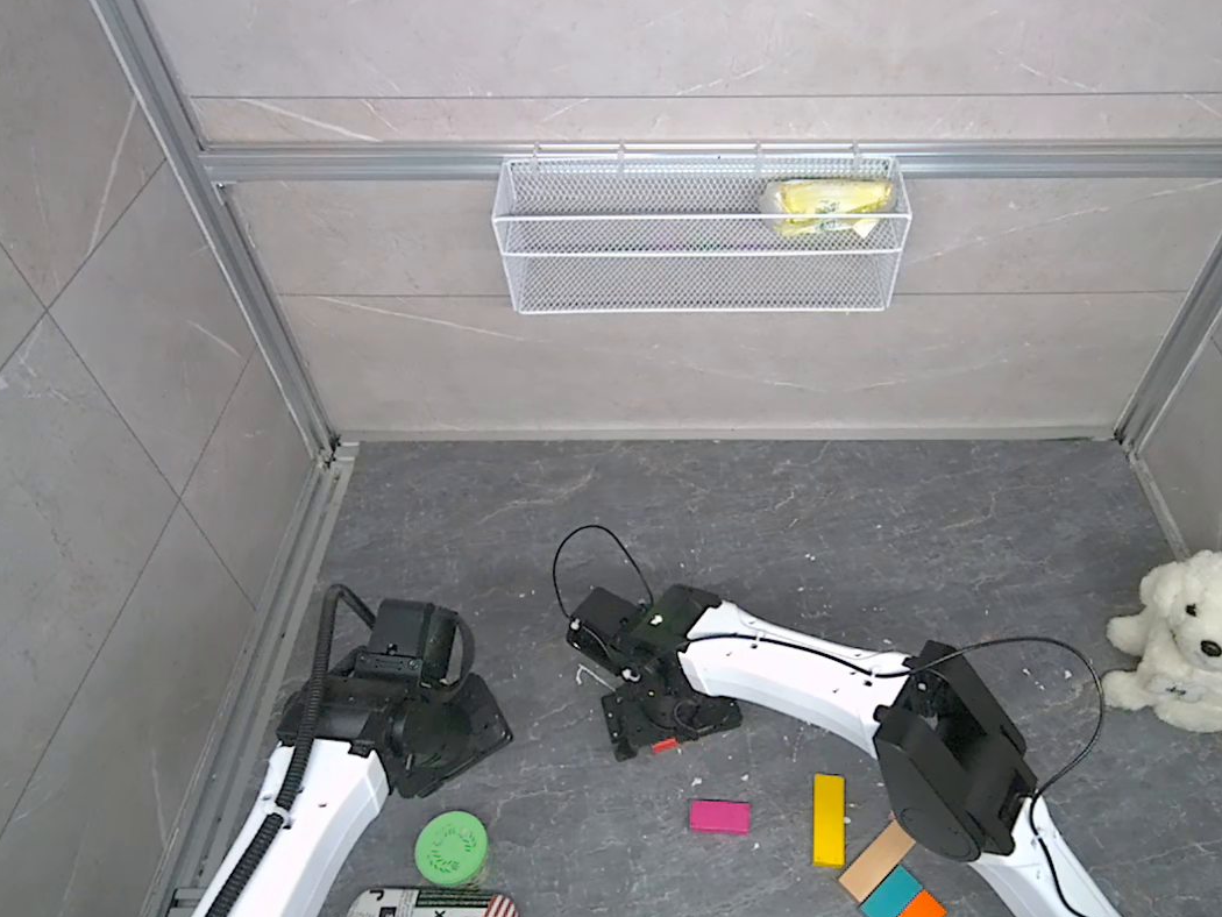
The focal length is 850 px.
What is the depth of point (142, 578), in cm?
87.1
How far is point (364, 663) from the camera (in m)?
0.62
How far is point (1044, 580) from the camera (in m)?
1.08
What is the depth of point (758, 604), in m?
1.06
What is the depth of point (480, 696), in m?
0.74
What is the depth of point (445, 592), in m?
1.07
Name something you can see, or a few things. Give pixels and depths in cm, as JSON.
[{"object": "magenta block", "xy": [718, 818], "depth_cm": 88.1}, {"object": "yellow block", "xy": [828, 827], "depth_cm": 86.1}, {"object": "teal block", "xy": [893, 897], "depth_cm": 82.1}, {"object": "green lid jar", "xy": [450, 848], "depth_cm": 81.8}, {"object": "white wire basket", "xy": [764, 240], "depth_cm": 90.8}]
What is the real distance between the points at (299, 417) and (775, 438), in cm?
68.7
